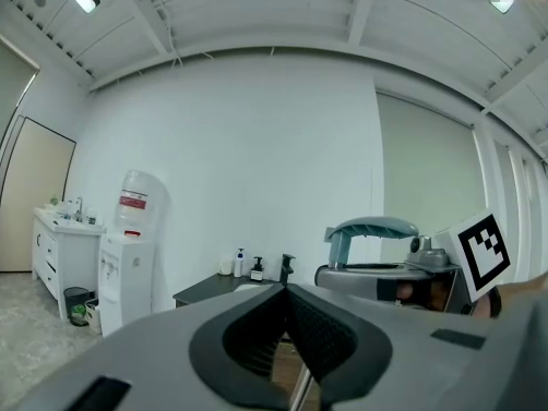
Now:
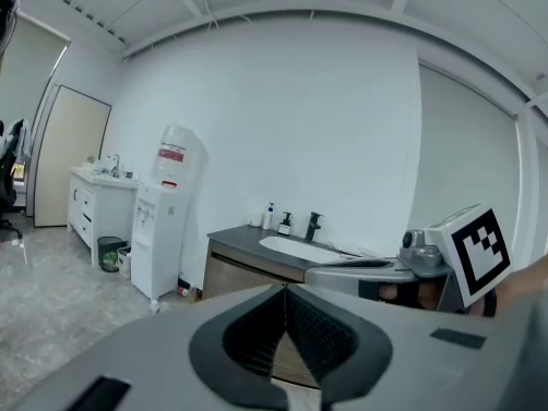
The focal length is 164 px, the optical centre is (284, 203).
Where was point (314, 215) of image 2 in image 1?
[286, 257]
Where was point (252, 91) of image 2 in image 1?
[214, 131]
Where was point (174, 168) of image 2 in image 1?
[136, 216]
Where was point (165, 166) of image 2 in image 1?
[127, 214]
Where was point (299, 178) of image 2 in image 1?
[266, 220]
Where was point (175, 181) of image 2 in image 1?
[138, 230]
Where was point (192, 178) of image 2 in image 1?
[156, 226]
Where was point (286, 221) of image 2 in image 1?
[258, 267]
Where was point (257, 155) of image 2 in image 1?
[221, 199]
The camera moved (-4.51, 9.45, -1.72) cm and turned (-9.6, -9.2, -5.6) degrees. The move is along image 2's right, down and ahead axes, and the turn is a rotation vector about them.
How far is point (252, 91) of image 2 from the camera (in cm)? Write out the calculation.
Match in image 1: (214, 131)
Lens distortion: too large to triangulate
Depth ~ 115.6 cm
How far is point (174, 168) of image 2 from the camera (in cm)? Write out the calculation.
Match in image 1: (136, 216)
Lens distortion: too large to triangulate
Depth ~ 105.9 cm
